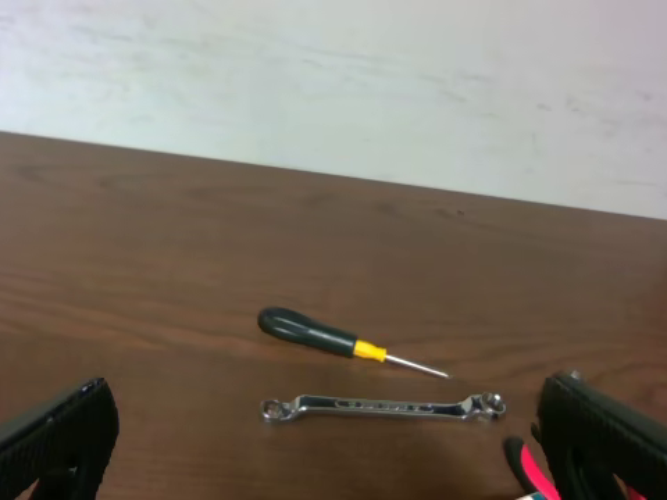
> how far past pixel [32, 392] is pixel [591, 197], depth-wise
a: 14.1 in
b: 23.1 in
a
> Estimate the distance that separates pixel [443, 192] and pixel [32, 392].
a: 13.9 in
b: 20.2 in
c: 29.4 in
b
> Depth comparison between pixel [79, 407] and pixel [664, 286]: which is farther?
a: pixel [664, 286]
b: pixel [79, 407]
a
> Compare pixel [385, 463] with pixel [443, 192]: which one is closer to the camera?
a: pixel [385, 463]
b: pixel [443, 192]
a
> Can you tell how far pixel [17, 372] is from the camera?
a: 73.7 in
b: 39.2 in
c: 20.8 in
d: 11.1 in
d
